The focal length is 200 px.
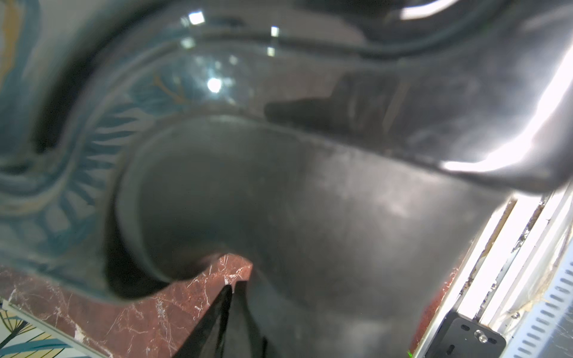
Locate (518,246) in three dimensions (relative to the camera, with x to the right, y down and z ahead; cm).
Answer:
(29.7, 8.2, 25.5)

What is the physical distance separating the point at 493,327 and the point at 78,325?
646mm

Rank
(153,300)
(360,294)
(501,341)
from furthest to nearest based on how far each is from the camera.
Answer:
(153,300), (501,341), (360,294)

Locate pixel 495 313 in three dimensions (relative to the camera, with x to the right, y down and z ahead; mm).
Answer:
(277, 167, 264)

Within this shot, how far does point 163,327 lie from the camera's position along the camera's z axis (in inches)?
12.98

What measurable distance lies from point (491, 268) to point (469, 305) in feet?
0.182

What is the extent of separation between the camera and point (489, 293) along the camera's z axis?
10.43 inches

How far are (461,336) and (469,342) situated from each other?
0.51 inches

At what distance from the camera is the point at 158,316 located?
1.078ft

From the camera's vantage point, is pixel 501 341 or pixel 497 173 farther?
pixel 501 341

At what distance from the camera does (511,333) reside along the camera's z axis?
263 millimetres

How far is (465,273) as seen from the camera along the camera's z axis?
0.876 ft

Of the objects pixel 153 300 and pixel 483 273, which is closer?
pixel 483 273

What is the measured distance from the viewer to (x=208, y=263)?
8.2cm

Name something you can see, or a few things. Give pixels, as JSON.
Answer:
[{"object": "black shell", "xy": [477, 113]}]

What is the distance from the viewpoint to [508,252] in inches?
10.15

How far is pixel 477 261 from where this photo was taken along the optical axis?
0.866 feet

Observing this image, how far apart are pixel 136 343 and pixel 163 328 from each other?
0.198ft
